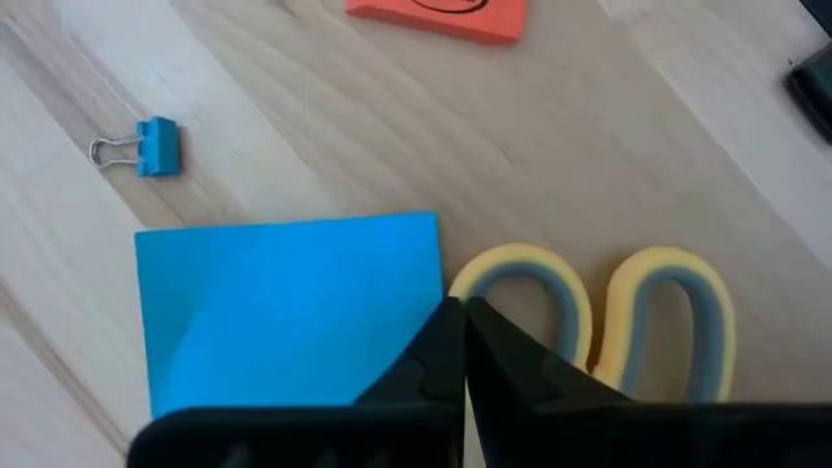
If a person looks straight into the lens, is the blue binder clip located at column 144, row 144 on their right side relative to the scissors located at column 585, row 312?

Yes

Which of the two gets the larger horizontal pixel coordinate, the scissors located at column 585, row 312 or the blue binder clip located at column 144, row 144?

The scissors

